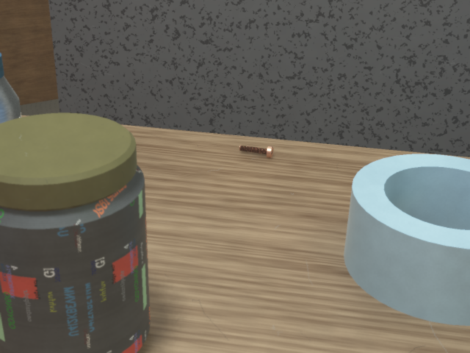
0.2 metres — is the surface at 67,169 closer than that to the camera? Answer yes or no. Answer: No.
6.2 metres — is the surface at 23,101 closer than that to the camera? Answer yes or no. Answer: Yes.
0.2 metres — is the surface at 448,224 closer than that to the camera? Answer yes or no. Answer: No.
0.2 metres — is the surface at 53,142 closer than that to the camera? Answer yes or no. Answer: No.
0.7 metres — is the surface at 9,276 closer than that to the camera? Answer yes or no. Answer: Yes.
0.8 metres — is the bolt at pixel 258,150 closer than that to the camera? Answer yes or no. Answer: Yes.
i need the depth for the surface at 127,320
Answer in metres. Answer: It's roughly 0.304 metres from the lens.
